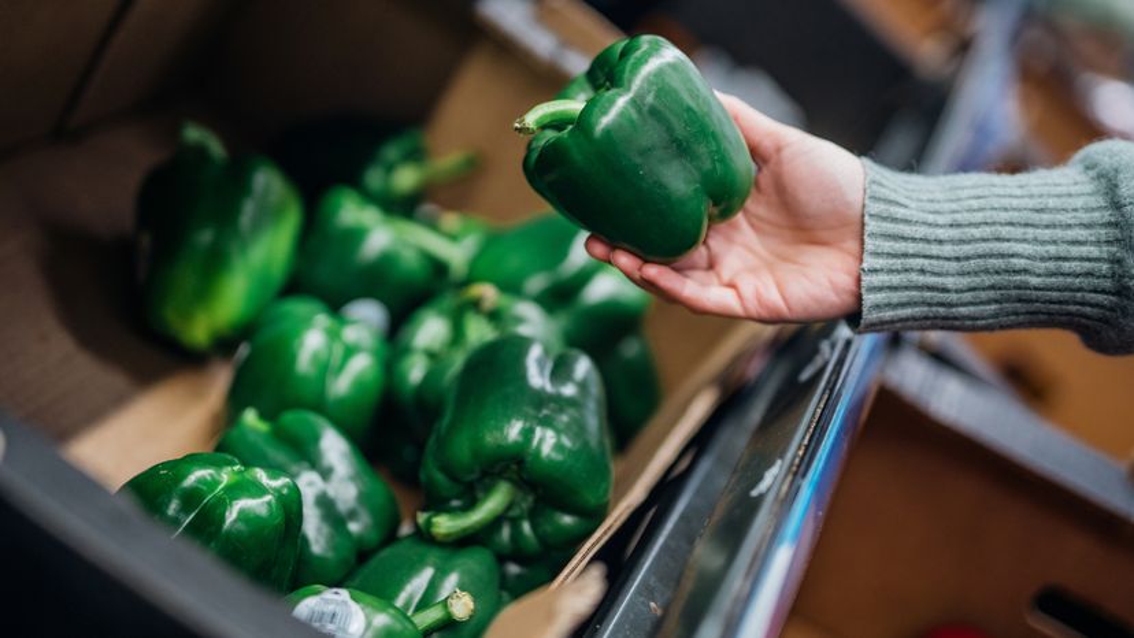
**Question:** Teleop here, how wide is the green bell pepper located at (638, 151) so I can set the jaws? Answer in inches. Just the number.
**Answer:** 3.5

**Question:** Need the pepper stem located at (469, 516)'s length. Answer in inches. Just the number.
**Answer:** 1.7

